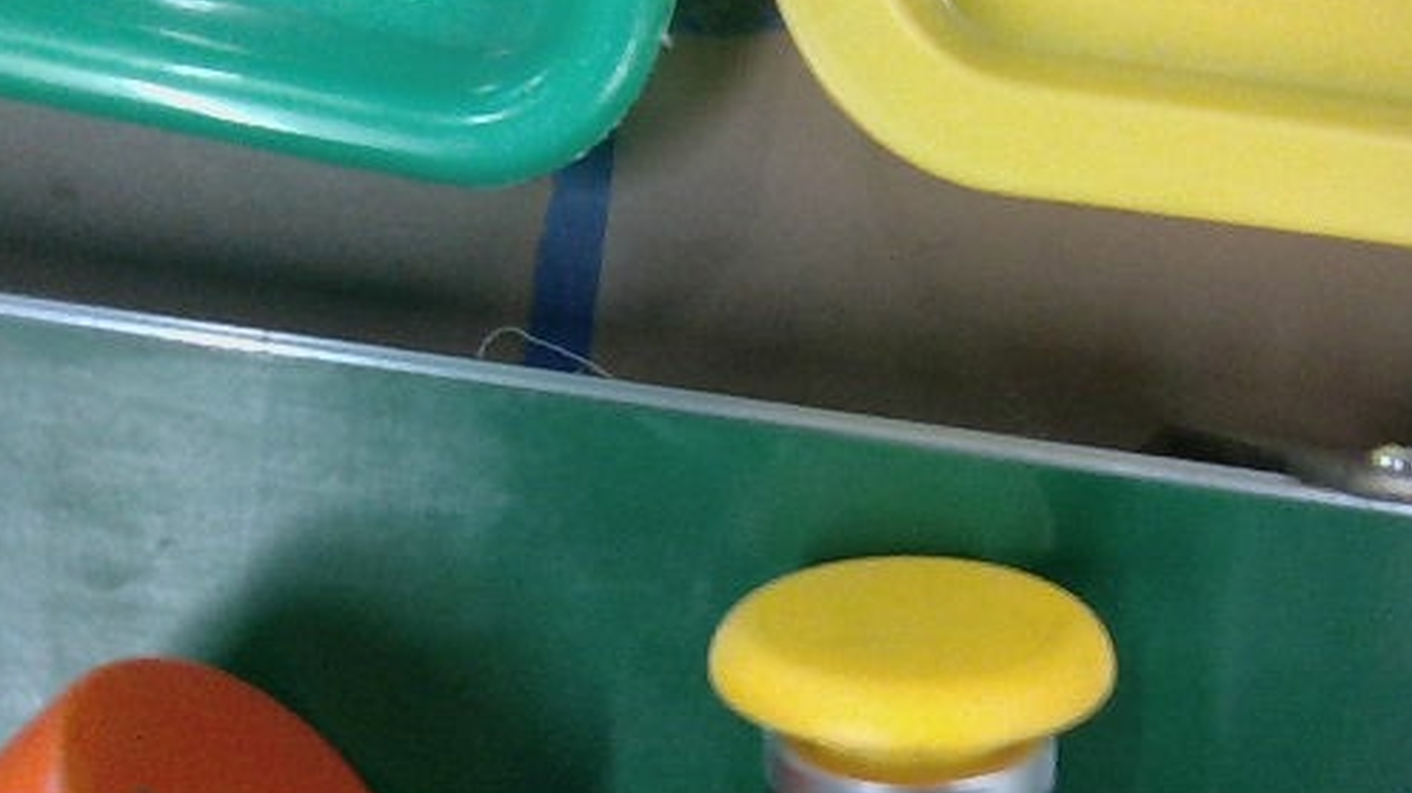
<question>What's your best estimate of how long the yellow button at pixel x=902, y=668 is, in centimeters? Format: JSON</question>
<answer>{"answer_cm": 4.0}</answer>
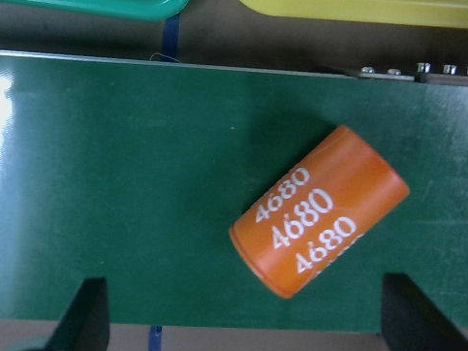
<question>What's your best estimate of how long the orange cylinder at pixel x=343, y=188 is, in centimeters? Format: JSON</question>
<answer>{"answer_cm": 8.1}</answer>
